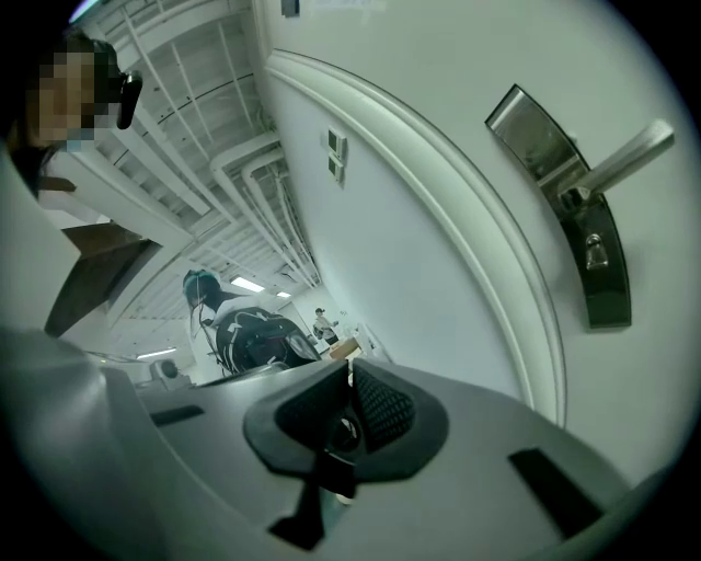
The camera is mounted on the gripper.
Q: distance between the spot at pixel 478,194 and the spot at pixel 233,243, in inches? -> Roughly 99.9 inches.
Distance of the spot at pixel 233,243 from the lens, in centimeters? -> Roughly 194.6 centimeters.
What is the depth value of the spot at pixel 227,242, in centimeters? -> Roughly 183.1 centimeters.
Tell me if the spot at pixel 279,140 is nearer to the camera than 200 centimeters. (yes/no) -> Yes.
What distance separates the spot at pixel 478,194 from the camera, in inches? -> Roughly 6.8 inches.
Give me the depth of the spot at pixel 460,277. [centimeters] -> Roughly 29.3 centimeters.
